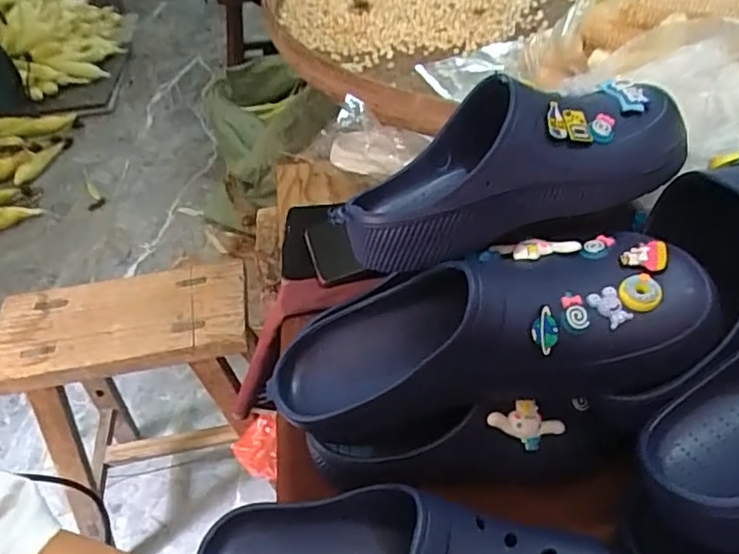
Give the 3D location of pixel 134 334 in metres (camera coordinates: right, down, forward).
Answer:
(-0.323, 0.079, 0.815)

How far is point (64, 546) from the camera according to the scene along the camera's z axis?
30.7cm

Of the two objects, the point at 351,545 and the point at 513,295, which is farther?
the point at 351,545

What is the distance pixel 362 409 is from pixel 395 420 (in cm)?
3.2

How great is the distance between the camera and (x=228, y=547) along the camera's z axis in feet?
1.368

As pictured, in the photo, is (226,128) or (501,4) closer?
(501,4)

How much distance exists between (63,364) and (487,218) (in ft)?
2.096

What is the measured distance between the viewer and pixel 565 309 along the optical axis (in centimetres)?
36.1

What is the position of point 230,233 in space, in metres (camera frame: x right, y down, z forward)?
(-0.428, -0.135, 1.829)

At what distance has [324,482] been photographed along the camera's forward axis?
1.513 ft

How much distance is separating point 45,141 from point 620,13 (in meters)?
2.474

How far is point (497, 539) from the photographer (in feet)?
1.210

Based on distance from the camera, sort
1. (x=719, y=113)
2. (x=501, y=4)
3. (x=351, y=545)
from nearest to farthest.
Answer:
(x=351, y=545) → (x=719, y=113) → (x=501, y=4)

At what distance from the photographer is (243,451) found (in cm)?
88.3

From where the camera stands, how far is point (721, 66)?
52.5 cm

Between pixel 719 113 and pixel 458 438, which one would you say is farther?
pixel 719 113

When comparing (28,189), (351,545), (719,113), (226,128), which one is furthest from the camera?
(28,189)

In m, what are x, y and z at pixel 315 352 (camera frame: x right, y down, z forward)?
(-0.042, 0.059, 0.460)

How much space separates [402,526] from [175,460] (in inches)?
32.79

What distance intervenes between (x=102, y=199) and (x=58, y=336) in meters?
1.431

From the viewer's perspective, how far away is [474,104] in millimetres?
430

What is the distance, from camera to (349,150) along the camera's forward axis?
2.362 ft

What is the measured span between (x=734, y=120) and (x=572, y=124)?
206 mm
